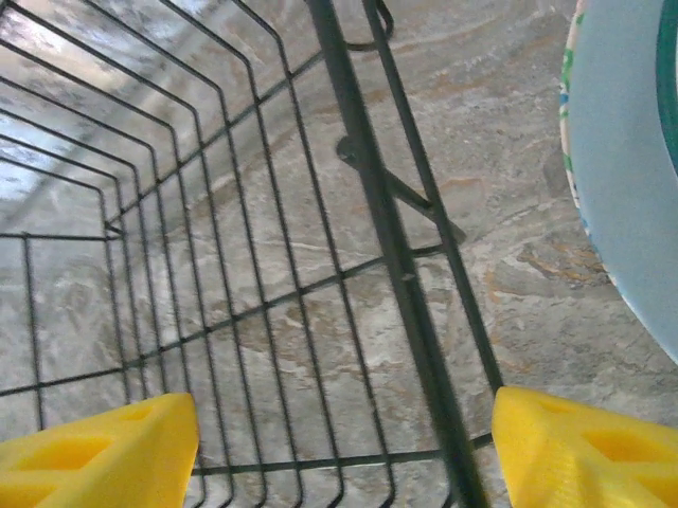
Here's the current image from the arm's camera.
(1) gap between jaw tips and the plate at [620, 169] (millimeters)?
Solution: 115
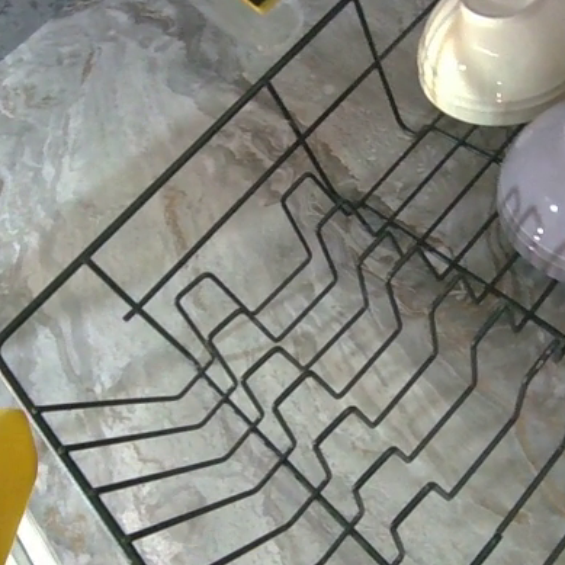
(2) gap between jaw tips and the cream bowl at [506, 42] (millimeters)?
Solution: 309
